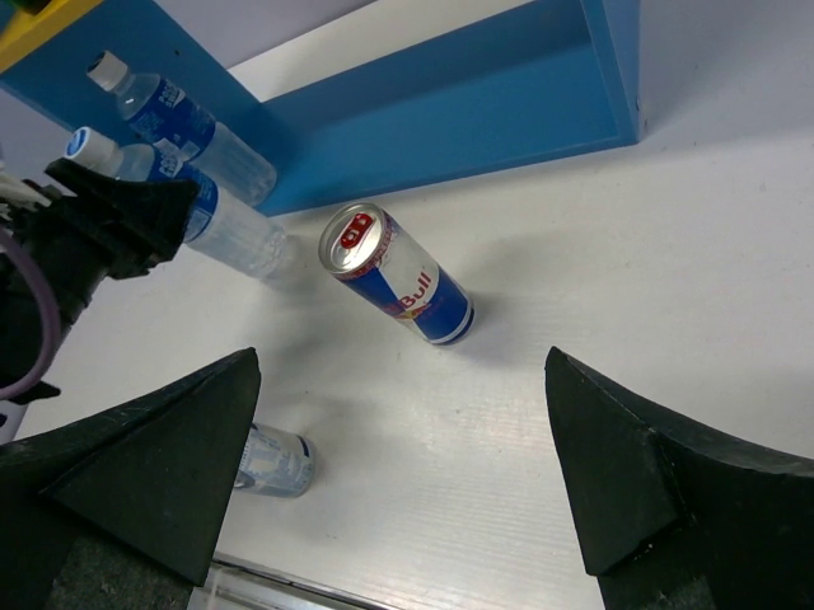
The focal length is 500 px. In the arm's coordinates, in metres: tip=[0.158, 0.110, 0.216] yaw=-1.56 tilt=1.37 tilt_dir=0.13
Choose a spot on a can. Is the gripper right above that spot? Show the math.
Can: at (369, 253)
Spot straight below the gripper: (583, 465)
Offset right in the picture ≈ -0.080 m
Offset up in the picture ≈ 0.111 m
Picture right, in the arm's axes = (cos(yaw), sin(yaw)) = (cos(-1.56), sin(-1.56)) = (0.011, -1.000)
Picture up, in the arm's axes = (-sin(yaw), cos(yaw)) = (1.000, 0.011)
Move = offset right × picture right + offset up × picture up = -0.080 × (0.011, -1.000) + 0.111 × (1.000, 0.011) = (0.110, 0.081) m
Target = tip + move = (0.158, 0.110) + (0.110, 0.081) = (0.268, 0.191) m
Distance to move = √(0.110² + 0.081²) = 0.137 m
Lined up (within 0.02 m)? 0.137 ≥ 0.02, so no
